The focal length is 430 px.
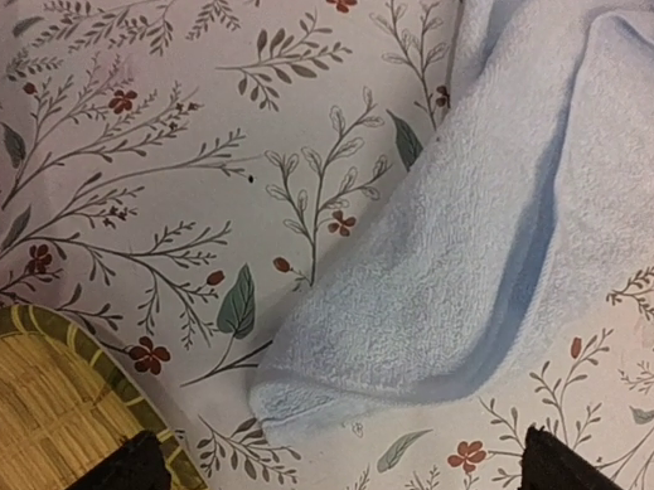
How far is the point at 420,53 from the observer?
0.209m

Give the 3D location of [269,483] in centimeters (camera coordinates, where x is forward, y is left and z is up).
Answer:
(18.3, 2.8, -11.4)

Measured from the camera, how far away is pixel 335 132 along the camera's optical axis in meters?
0.201

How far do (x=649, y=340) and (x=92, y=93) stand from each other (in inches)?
13.67

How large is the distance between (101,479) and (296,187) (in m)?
0.151

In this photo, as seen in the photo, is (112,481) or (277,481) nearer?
(112,481)

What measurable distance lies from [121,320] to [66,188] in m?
0.072

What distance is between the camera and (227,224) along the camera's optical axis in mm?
193

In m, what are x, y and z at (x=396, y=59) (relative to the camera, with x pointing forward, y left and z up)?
(0.207, -0.035, 0.096)

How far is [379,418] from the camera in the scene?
0.622ft

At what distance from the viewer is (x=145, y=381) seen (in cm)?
18.3

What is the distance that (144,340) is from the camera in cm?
18.5

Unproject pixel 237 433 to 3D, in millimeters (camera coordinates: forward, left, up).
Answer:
(184, 42, -88)

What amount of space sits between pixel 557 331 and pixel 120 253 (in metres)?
0.224

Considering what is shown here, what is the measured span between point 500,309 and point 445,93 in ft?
0.368

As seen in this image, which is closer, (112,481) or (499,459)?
(112,481)

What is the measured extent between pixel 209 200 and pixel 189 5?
0.112 metres

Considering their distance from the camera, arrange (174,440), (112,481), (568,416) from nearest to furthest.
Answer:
1. (112,481)
2. (174,440)
3. (568,416)

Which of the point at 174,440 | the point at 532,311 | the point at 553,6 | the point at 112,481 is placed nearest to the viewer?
the point at 112,481

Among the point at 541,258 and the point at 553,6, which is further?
the point at 553,6

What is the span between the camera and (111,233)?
0.188m

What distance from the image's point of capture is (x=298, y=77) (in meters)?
0.202

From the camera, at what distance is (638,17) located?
22.6 cm
